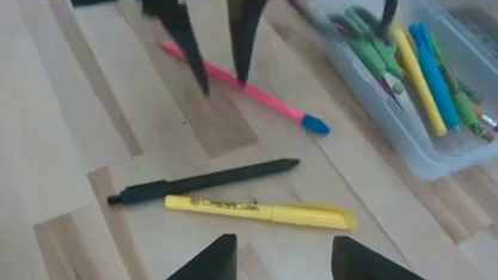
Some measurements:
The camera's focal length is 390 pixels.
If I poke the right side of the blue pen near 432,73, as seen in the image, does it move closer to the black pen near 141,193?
yes
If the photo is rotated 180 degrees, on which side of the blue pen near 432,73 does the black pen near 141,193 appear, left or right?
right
